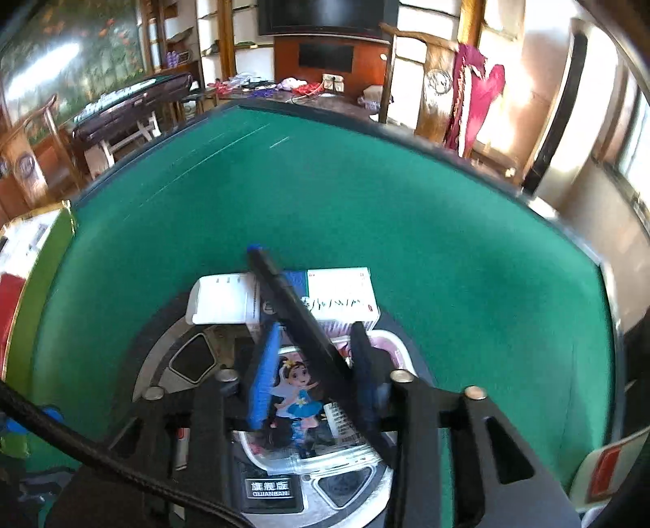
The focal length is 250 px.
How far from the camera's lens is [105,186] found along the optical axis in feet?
0.923

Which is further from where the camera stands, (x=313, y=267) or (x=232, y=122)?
(x=232, y=122)

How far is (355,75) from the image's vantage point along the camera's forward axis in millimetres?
1526

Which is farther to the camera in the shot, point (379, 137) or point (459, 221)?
point (379, 137)

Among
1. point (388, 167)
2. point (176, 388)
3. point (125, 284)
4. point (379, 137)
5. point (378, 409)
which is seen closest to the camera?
point (378, 409)

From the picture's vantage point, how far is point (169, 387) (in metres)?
0.134

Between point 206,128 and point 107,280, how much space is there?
1.088ft

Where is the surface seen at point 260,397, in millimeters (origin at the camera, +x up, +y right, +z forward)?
(-44, -17, 74)

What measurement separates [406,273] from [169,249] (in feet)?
0.699

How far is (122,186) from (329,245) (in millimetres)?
319

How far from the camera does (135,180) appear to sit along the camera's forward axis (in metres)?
0.284

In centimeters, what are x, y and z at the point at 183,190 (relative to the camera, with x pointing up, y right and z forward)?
(9.2, -15.3, 26.2)

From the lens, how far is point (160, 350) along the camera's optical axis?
0.150 metres

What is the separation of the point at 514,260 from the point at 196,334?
1.033 feet

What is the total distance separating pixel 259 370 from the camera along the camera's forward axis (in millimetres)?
81

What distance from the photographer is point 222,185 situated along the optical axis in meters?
0.265

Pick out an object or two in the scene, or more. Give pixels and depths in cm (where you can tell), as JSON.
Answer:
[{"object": "cartoon girl label", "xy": [302, 400]}, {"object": "black marker", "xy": [297, 313], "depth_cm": 11.8}, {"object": "red label", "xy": [610, 466]}]

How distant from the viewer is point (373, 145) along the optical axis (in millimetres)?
335
